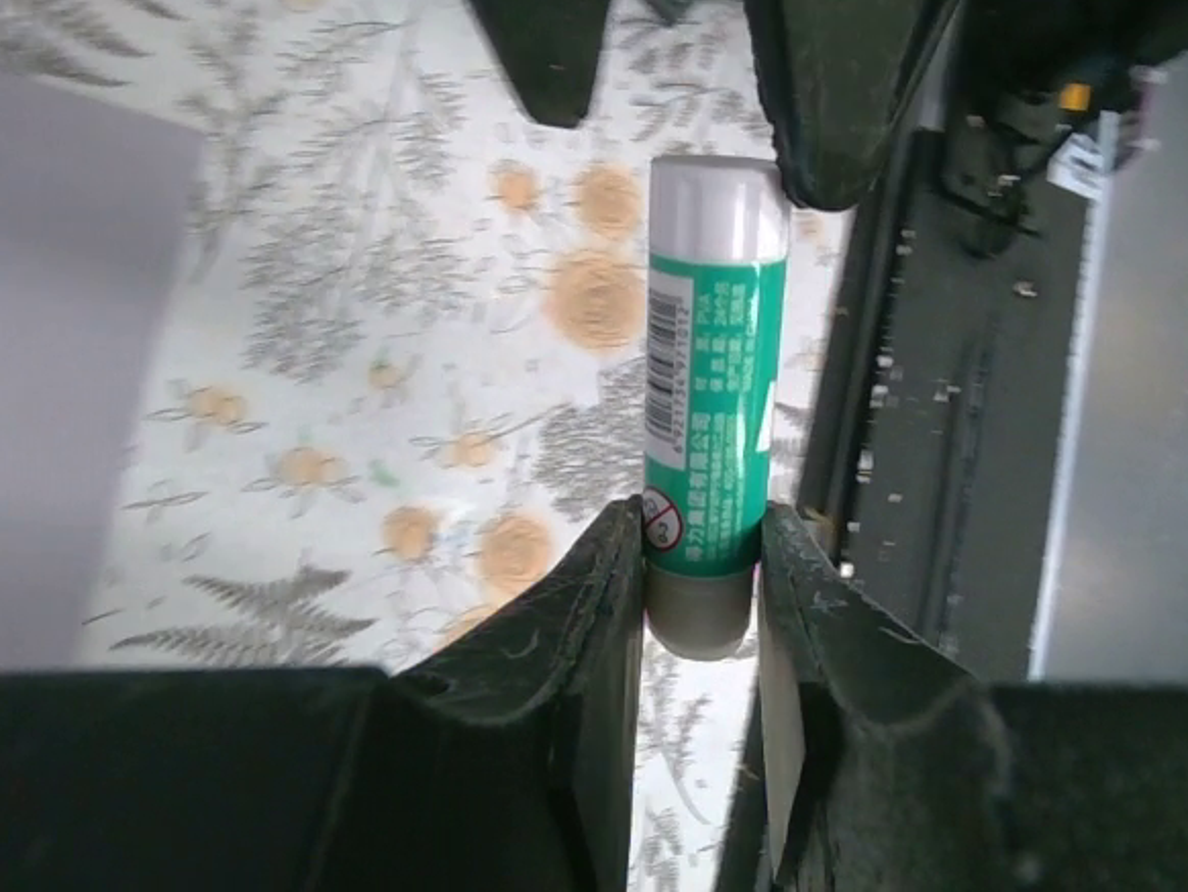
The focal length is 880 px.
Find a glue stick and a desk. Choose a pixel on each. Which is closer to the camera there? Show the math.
Glue stick: at (719, 382), depth ≈ 12.1 cm
Desk: at (356, 423), depth ≈ 31.5 cm
Comparison: 12.1 < 31.5
Answer: glue stick
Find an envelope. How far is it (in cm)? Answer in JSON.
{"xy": [9, 341], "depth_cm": 27.2}
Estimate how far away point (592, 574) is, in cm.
10.7
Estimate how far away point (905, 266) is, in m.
0.43
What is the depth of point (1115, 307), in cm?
49.1
